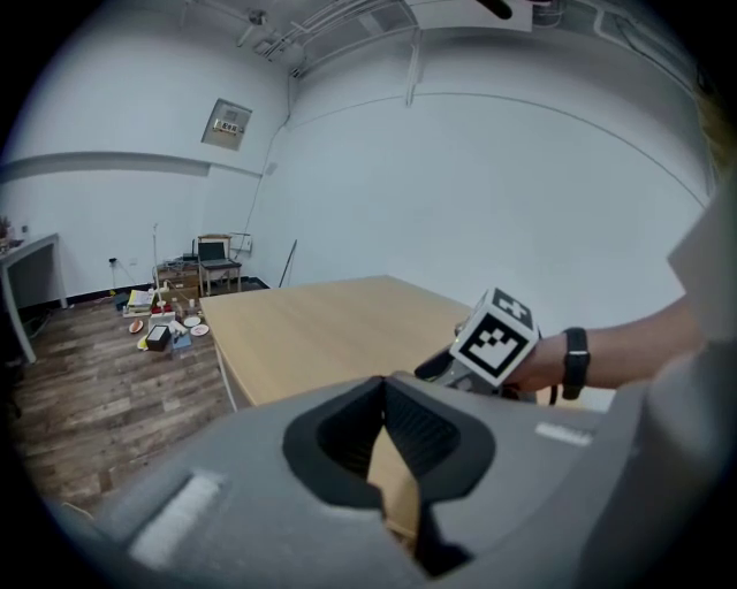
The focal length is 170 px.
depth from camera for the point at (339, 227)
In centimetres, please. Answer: about 143.5 centimetres
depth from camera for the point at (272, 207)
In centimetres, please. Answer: about 193.2 centimetres
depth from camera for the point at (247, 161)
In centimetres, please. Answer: about 165.6 centimetres
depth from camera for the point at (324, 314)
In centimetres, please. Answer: about 52.1 centimetres
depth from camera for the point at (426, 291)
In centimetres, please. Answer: about 108.3 centimetres
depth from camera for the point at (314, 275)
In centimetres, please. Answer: about 165.3 centimetres
